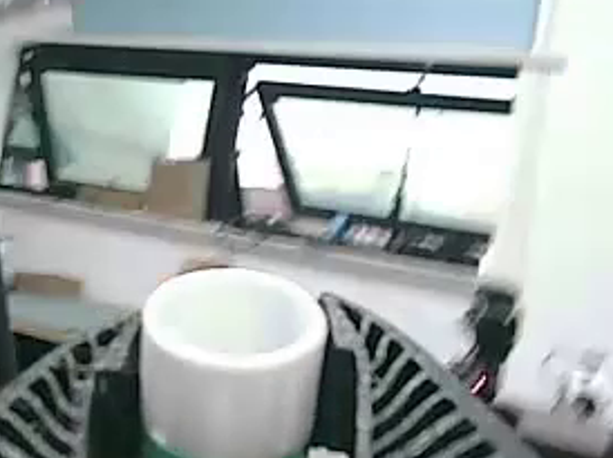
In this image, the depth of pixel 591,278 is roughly 1.81 m.
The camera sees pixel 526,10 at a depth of 1.93 m.
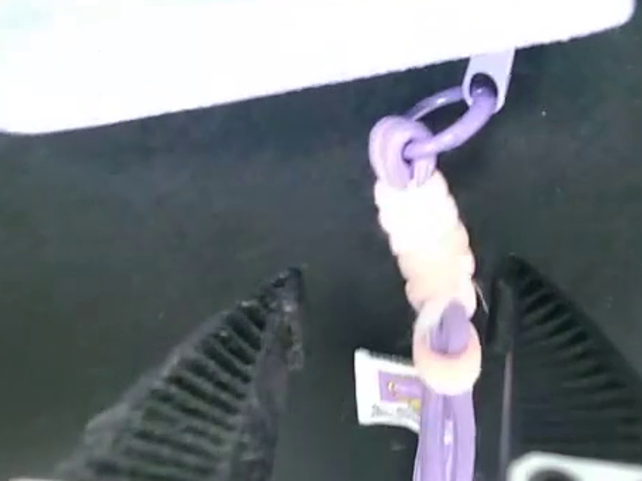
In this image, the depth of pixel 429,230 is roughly 0.13 m.
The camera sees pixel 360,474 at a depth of 0.19 m.
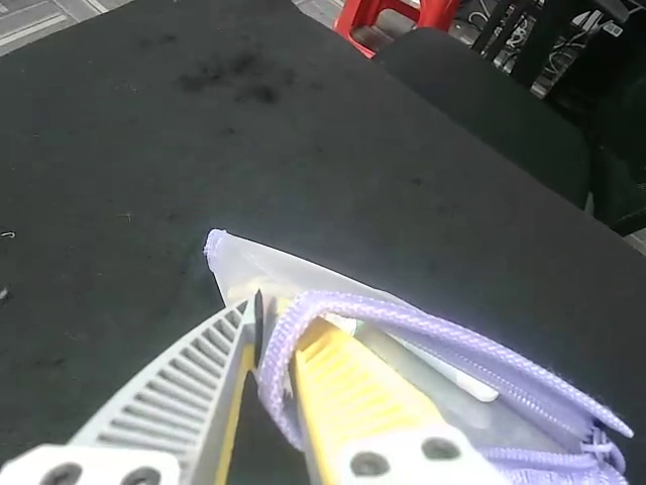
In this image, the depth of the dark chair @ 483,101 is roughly 0.68 m.
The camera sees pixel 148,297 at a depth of 0.28 m.
